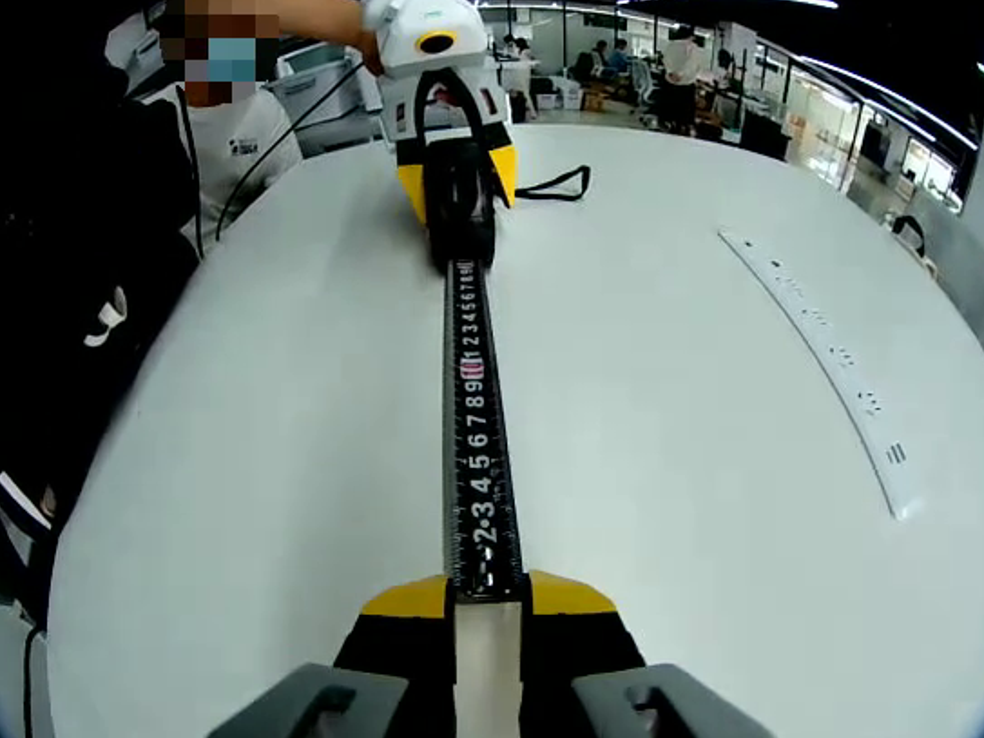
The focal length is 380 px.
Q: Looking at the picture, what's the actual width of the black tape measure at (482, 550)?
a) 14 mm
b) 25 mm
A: b)
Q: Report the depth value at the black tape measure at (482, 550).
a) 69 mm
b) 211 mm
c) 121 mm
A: c)
